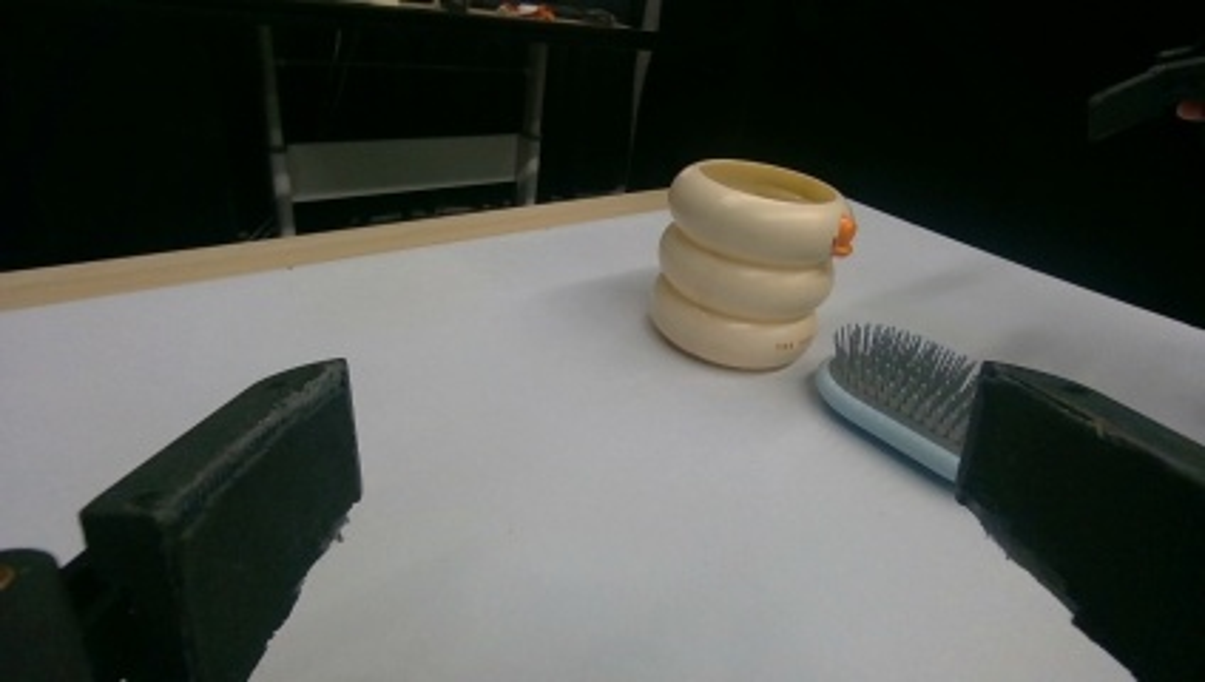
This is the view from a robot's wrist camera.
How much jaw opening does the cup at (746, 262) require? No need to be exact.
10 cm
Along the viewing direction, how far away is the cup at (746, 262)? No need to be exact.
32 cm
